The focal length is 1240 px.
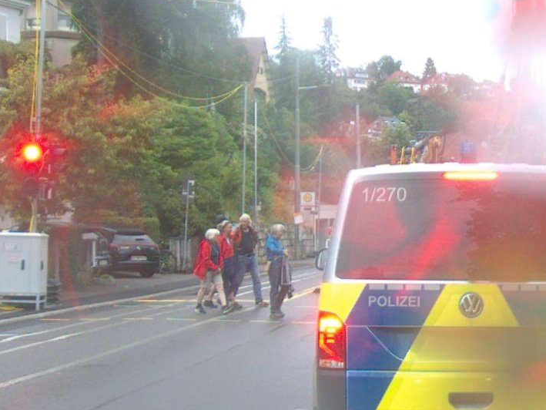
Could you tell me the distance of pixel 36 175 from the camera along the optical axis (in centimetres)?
2399

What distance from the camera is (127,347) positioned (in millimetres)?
16634

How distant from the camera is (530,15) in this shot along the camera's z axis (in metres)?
57.3

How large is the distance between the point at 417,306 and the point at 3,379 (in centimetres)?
739

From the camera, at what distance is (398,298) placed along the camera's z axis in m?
7.00

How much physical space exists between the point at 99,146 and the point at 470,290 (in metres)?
22.8

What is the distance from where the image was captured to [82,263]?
32.0 meters

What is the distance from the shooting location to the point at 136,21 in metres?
47.5

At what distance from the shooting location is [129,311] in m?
23.7

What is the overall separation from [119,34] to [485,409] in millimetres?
40795

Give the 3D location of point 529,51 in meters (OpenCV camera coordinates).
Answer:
(11.96, -6.86, 57.31)

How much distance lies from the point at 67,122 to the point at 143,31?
19.1 metres

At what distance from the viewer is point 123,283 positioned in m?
33.2

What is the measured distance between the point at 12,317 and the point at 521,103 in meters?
38.8

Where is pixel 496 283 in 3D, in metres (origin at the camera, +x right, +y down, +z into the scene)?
(1.25, 0.41, 6.86)

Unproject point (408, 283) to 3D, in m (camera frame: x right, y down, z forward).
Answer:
(0.76, 0.42, 6.94)

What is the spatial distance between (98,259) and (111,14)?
22.3 metres

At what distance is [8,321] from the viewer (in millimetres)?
20978
